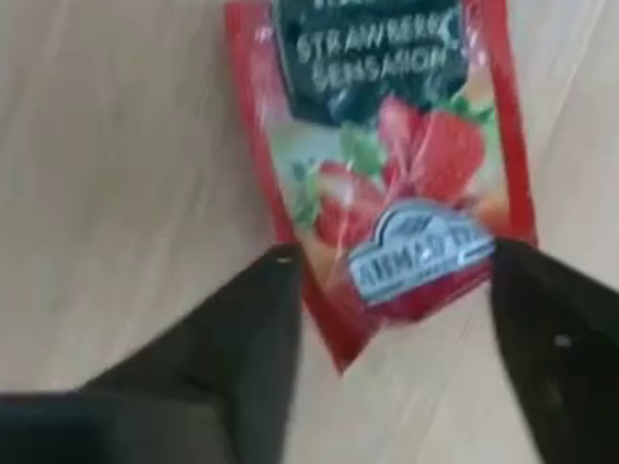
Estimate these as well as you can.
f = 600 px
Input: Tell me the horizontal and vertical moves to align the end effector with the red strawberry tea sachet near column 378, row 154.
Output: Left 0.3 cm, then up 2.0 cm.
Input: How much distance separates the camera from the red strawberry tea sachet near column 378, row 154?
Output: 10.2 cm.
